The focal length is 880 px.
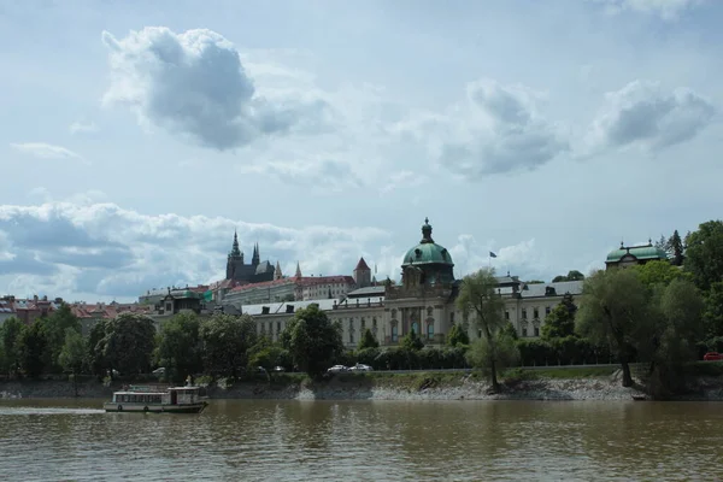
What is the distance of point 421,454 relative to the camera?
158 ft

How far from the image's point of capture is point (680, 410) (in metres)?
75.8

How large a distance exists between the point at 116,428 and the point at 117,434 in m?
6.04

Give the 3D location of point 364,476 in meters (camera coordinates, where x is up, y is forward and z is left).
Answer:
(-10.87, 40.78, -0.14)

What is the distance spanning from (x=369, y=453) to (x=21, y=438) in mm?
26931

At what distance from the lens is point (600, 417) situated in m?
69.6

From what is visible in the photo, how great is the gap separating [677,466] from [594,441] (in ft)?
35.2

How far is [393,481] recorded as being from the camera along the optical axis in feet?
128

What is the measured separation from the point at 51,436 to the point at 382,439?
77.8 feet

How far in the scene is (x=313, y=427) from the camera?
220ft

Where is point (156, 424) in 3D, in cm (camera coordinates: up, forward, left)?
(-1537, 7388, 1718)

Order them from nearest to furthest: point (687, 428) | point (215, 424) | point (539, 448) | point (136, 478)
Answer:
point (136, 478) < point (539, 448) < point (687, 428) < point (215, 424)

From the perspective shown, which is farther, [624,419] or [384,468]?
[624,419]

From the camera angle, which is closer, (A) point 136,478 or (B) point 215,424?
(A) point 136,478

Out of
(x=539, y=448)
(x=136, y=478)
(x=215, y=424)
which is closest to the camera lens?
(x=136, y=478)

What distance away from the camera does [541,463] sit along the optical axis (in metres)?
44.1

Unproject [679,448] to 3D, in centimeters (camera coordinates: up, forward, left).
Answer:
(-1149, 4881, -1754)

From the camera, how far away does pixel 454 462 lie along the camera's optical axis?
147 ft

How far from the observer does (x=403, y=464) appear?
146 feet

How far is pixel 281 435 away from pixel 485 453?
17.4 m

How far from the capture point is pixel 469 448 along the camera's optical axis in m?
50.4

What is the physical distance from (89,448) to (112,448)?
141cm

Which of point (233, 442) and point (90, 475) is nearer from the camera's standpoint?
point (90, 475)
